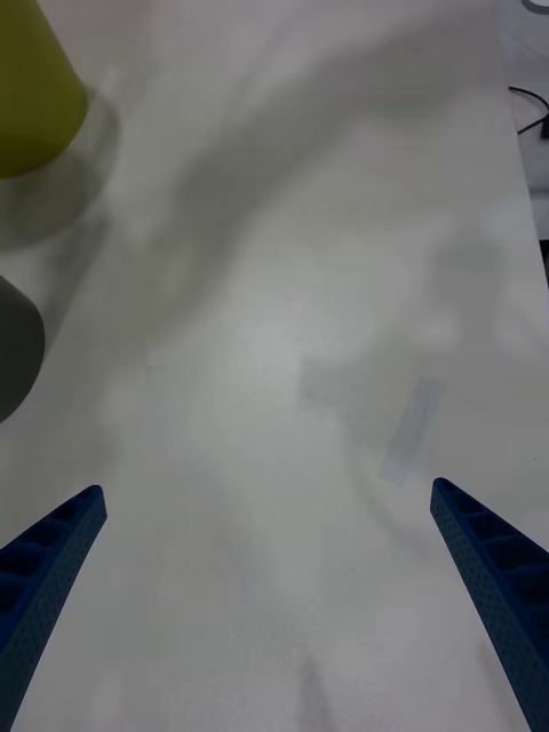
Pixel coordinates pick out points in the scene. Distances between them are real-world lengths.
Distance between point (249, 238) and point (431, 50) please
258mm

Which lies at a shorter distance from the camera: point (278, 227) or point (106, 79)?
point (278, 227)

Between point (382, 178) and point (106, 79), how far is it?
357mm

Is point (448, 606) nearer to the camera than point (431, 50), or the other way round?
point (448, 606)

